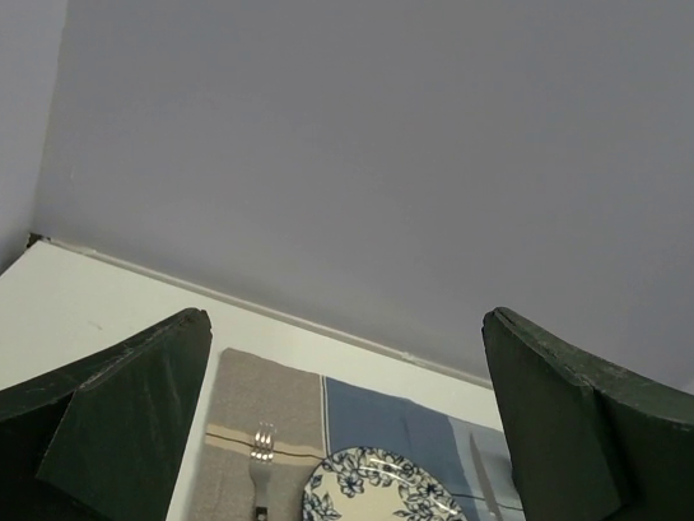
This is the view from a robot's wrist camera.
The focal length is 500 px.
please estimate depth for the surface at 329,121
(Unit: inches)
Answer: I'd estimate 26.5 inches.
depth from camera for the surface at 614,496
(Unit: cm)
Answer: About 7.3 centimetres from the camera.
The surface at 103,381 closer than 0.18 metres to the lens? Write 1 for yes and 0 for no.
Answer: 1
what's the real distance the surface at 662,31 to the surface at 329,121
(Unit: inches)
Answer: ~17.7 inches
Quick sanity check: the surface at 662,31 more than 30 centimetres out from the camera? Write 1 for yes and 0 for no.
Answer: 1
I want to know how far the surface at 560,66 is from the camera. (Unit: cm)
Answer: 64.4 centimetres.
